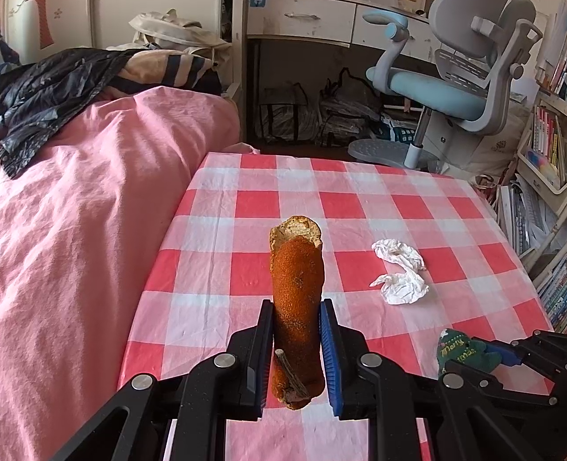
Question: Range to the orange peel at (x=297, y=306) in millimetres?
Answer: 110 millimetres

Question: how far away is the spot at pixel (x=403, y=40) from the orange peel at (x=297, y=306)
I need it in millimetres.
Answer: 736 millimetres

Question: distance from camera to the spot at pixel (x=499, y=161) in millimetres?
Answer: 755 millimetres

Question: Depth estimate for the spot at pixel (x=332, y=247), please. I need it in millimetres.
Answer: 305 millimetres

